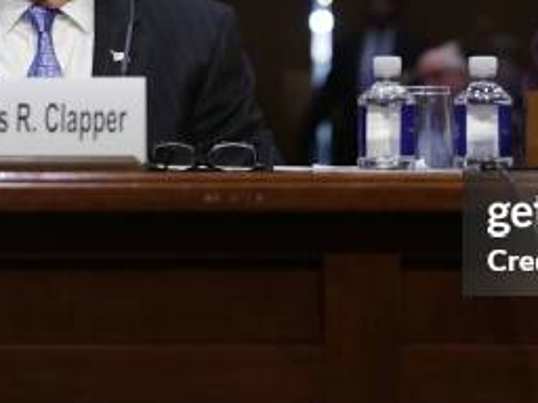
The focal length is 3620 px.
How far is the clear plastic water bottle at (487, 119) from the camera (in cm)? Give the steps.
Endpoints: (482, 55), (484, 168)
Actual span ≈ 15.3 cm
Apparent span = sqrt((484 - 482)^2 + (168 - 55)^2) = 113 px
Depth = focal length * actual span / apparent span = 3620 * 15.3 / 113 = 490.1 cm
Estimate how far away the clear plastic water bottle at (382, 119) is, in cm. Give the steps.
Endpoints: (386, 55), (386, 169)
Actual span ≈ 16.2 cm
Apparent span = 169 - 55 = 114 px
Depth = focal length * actual span / apparent span = 3620 * 16.2 / 114 = 514.4 cm
